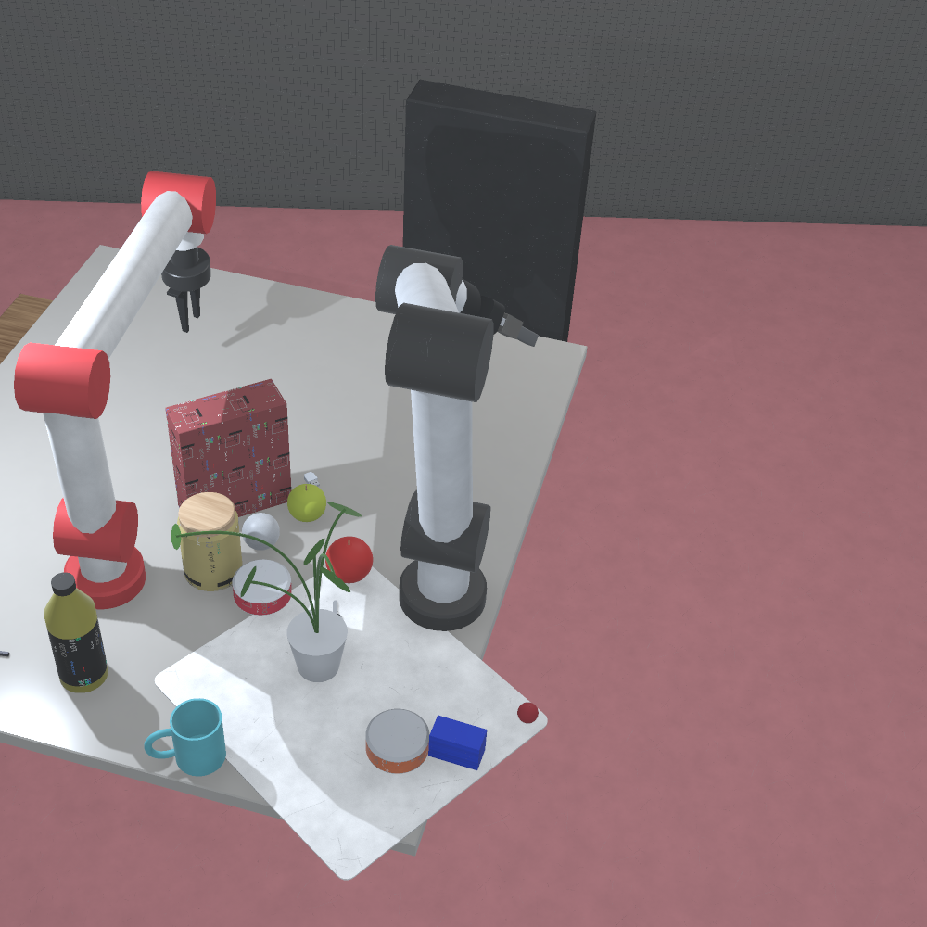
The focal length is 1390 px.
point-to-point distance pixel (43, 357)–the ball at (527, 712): 0.79 meters
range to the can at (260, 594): 2.00 meters
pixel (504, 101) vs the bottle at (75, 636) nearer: the bottle at (75, 636)
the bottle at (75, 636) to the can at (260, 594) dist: 0.28 meters
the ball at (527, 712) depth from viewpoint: 1.88 meters
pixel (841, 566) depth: 3.24 meters
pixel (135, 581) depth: 2.02 meters
